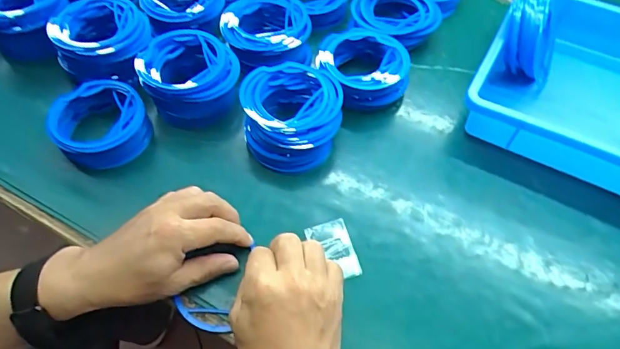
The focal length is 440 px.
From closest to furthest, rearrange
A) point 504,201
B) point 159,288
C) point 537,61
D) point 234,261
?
point 159,288 → point 234,261 → point 504,201 → point 537,61

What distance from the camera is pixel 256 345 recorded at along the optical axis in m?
0.330

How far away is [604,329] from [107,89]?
552 mm

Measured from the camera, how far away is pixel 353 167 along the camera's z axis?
47.9 centimetres

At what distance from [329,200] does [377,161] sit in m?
0.078

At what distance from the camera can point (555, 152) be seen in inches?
18.05

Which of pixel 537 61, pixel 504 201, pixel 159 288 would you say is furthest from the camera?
pixel 537 61

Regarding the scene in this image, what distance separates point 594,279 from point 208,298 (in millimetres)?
361

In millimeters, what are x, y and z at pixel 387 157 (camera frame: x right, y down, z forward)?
(86, -18, 492)

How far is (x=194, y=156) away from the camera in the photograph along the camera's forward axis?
0.497 metres

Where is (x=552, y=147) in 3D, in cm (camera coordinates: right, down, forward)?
(24.7, -2.7, 45.3)

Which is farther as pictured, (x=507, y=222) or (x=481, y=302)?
(x=507, y=222)

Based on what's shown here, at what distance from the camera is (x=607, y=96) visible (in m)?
0.550

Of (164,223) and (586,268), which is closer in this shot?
(164,223)

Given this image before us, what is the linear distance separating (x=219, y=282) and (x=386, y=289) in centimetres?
15.4

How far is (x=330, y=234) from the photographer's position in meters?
0.432

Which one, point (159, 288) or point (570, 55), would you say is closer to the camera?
point (159, 288)

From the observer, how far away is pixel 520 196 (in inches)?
18.47

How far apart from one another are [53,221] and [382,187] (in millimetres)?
332

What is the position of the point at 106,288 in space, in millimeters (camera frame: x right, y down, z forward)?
(-162, 91, 354)

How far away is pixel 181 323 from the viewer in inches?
41.44

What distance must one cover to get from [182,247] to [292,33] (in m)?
0.318

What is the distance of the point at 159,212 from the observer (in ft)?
1.266
